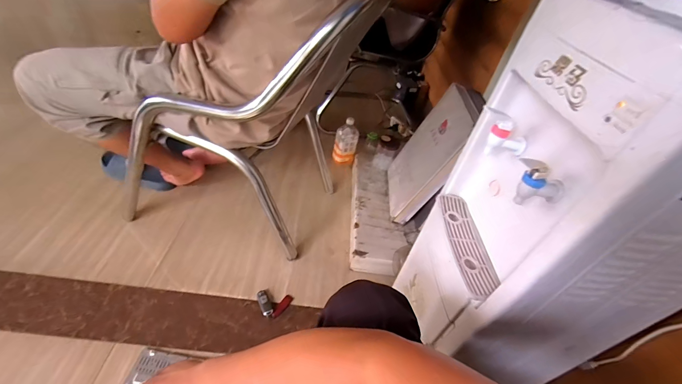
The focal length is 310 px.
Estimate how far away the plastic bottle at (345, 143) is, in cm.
137.6
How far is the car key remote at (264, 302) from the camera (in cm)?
87.2
